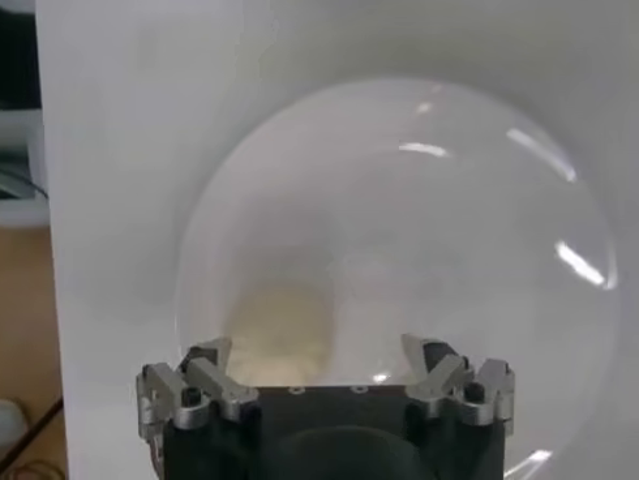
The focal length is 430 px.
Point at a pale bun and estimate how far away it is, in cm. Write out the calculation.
Location: (284, 317)
Edge pixels: (228, 335), (331, 335)
Span in pixels = 331 - 228 = 103 px
Actual span ≈ 7.6 cm
Depth = focal length × actual span / span in pixels = 430 × 7.6 / 103 = 31.7 cm
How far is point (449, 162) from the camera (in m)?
0.309
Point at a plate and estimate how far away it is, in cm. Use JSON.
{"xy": [505, 234], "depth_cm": 31.5}
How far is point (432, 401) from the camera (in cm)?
14.9
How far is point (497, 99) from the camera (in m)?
0.317
